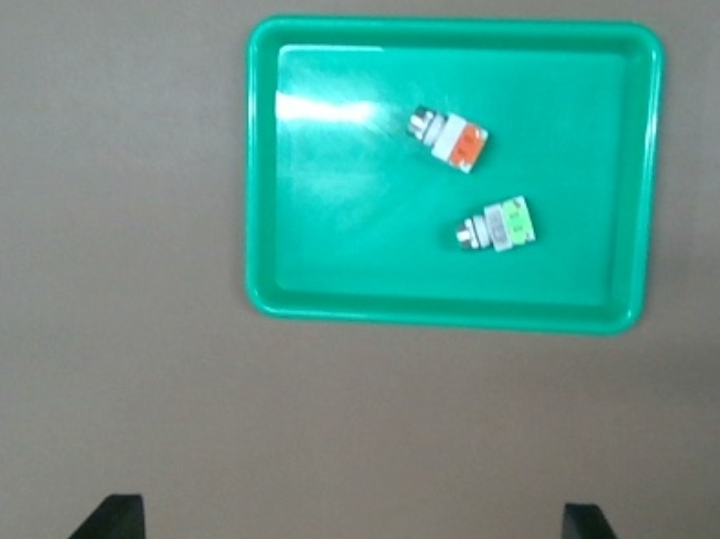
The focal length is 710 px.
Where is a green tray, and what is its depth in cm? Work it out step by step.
Pixel: (353, 212)
Edges: (247, 171), (652, 178)
Size in the image = sqrt((652 - 247)**2 + (178 - 171)**2) = 405 px
Actual size ~ 33.7 cm
Distance = focal length * actual size / size in the image = 710 * 33.7 / 405 = 59.1 cm
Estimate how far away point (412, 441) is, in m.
0.65
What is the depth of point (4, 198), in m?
0.64
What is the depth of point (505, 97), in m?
0.60
